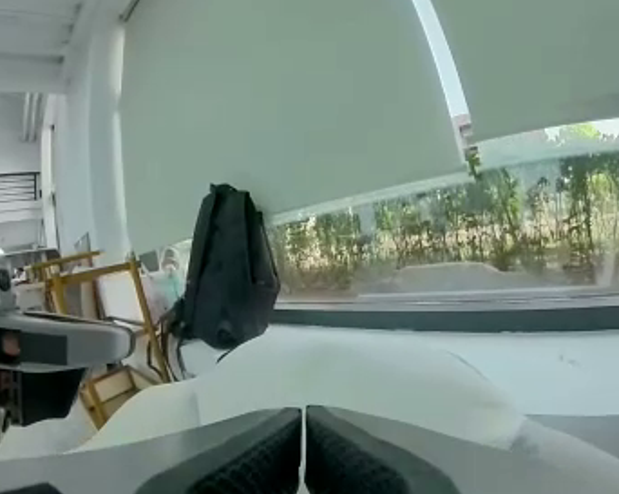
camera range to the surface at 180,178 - 108.9 centimeters
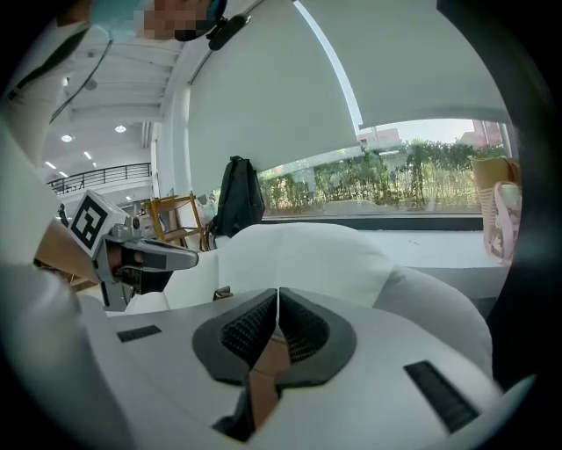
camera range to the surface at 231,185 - 76.3 centimeters
